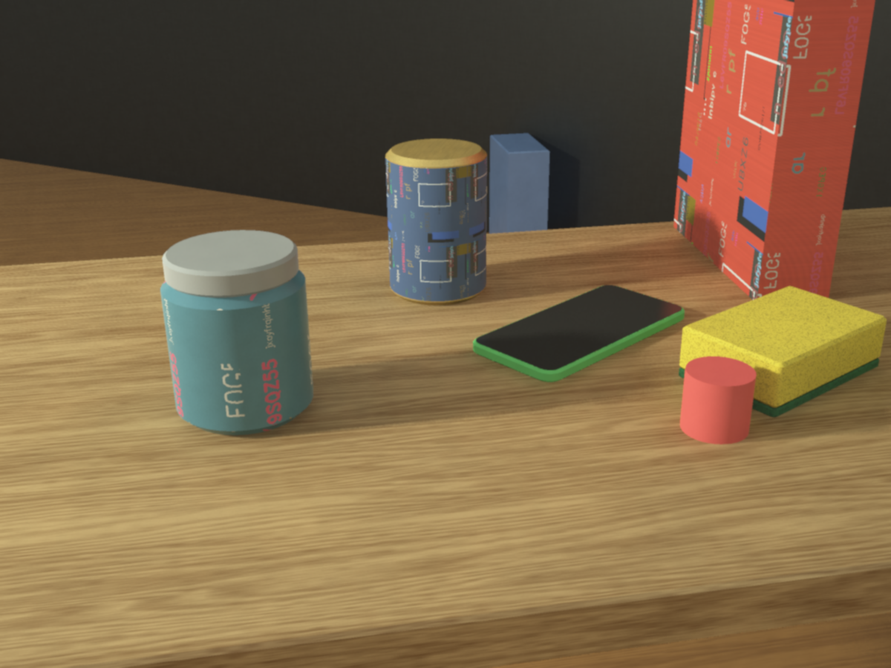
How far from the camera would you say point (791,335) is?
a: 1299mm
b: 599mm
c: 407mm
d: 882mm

b

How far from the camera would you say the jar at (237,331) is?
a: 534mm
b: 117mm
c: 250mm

a

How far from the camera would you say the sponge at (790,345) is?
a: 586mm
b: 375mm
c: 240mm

a

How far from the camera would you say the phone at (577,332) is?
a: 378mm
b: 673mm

b

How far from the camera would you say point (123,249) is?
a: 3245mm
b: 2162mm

a

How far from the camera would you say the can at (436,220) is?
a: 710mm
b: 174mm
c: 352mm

a

